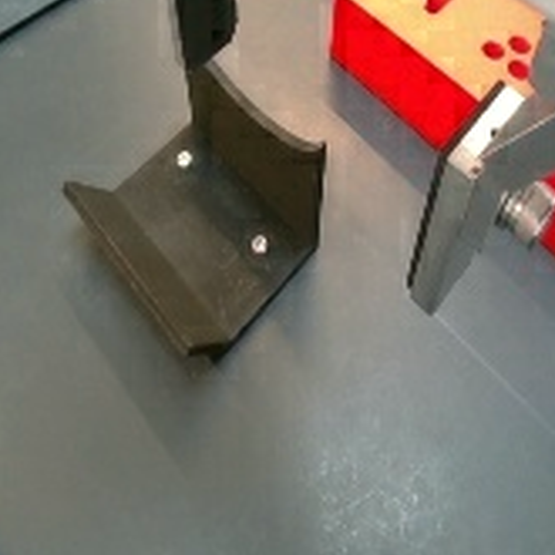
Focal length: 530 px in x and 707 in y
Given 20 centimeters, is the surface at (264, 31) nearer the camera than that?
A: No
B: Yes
A

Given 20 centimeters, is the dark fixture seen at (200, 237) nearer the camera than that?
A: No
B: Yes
A

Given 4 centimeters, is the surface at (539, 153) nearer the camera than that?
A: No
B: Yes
A

